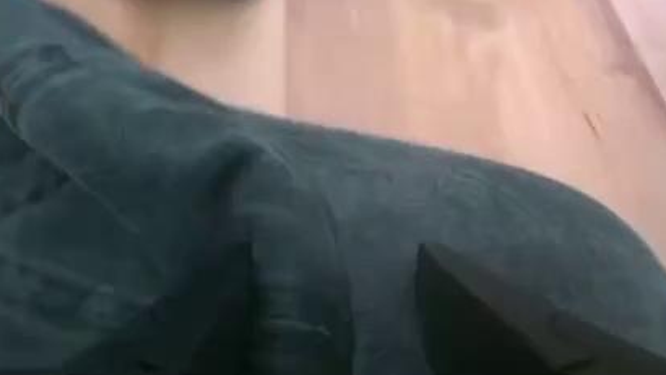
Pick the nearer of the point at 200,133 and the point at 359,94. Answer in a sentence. Comparing the point at 200,133 and the point at 359,94, the smaller distance from the camera belongs to the point at 200,133.
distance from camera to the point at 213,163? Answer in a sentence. The scene depth at the point at 213,163 is 110 millimetres.
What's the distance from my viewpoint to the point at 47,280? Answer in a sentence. From the viewpoint of this photo, the point at 47,280 is 124 millimetres away.
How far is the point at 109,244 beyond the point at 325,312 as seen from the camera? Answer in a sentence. Taking the point at 325,312 as the reference, the point at 109,244 is farther away by 26 millimetres.
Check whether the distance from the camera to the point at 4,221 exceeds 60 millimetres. yes
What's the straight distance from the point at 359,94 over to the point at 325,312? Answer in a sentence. From the point at 359,94 to the point at 325,312 it is 100 millimetres.
